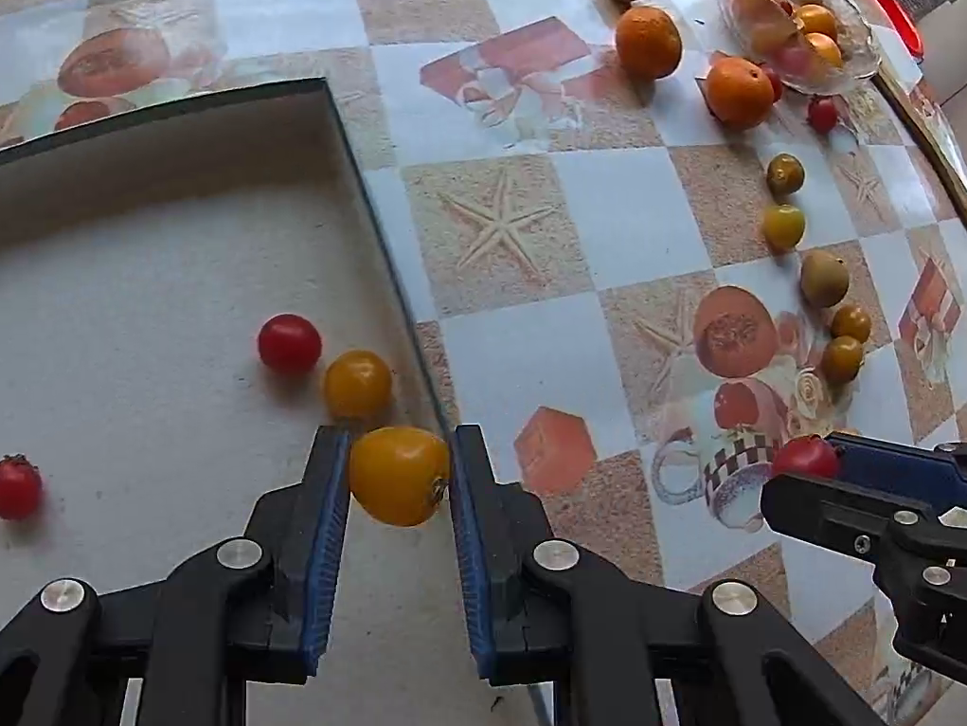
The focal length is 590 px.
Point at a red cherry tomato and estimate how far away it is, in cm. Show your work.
Location: (286, 344)
Opposite edges: (258, 344), (321, 344)
Size in the image = 321 - 258 = 63 px
True size ≈ 2.0 cm
Distance from the camera = focal length * true size / size in the image = 590 * 2.0 / 63 = 18.7 cm
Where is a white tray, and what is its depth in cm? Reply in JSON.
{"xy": [64, 300], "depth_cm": 18.5}
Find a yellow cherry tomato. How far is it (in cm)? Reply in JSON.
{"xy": [396, 467], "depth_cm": 11.0}
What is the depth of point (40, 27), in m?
0.224
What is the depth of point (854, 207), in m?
0.273
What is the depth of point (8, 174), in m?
0.174
